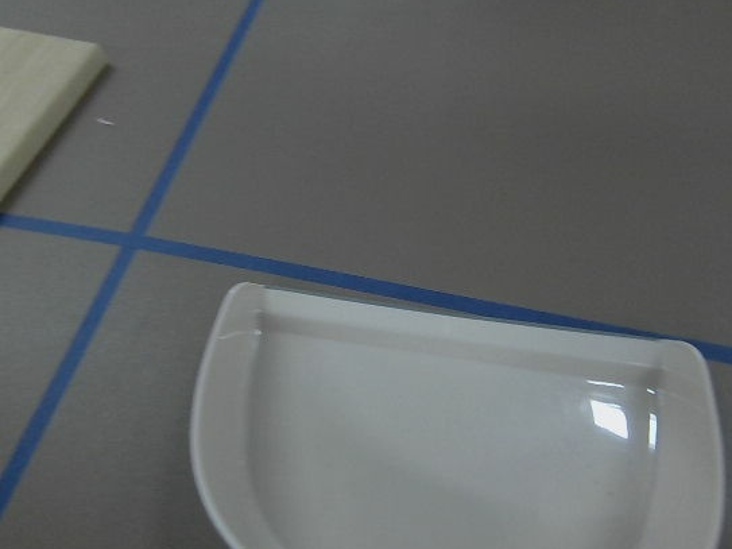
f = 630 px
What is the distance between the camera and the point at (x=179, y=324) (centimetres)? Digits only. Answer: 34.8
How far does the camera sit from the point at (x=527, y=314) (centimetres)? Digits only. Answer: 34.3
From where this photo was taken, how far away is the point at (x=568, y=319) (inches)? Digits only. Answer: 13.4
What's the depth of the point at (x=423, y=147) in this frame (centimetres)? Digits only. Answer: 41.6
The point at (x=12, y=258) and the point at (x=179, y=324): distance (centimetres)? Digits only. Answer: 11.9
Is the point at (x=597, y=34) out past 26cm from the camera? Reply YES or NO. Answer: YES
